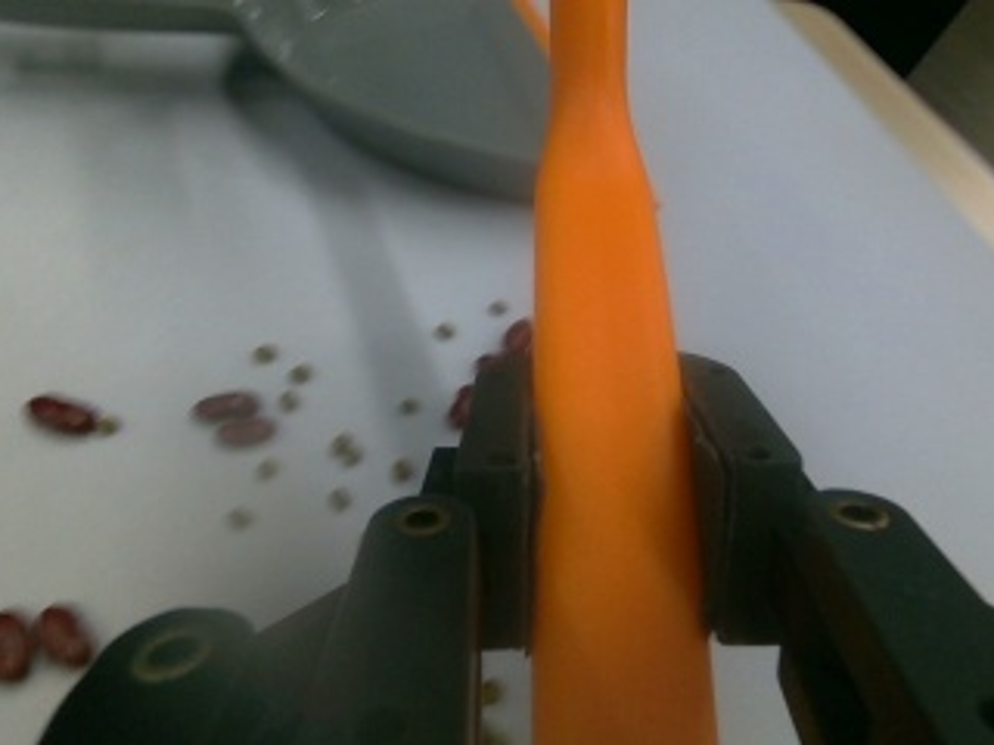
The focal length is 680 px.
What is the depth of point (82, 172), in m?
0.216
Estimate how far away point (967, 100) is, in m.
1.278
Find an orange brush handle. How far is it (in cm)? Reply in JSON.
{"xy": [622, 675], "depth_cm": 7.4}
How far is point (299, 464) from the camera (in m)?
0.174
